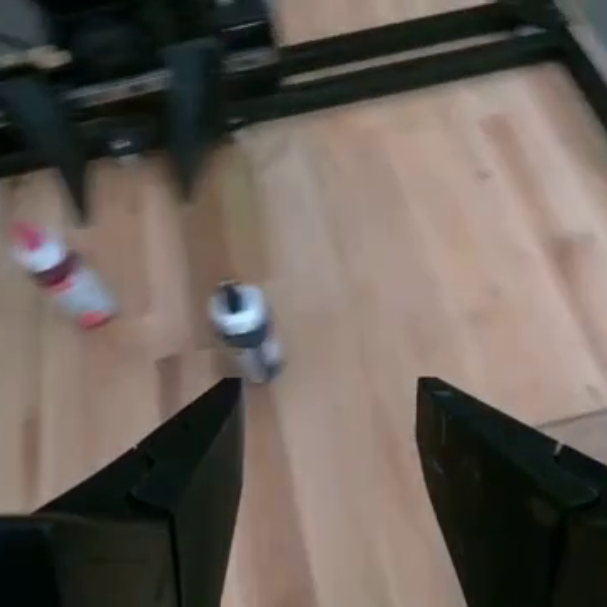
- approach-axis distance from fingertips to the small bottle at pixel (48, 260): 248 mm
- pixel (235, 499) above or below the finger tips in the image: below
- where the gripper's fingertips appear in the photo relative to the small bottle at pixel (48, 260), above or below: below
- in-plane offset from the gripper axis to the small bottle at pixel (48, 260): left 167 mm, then down 43 mm
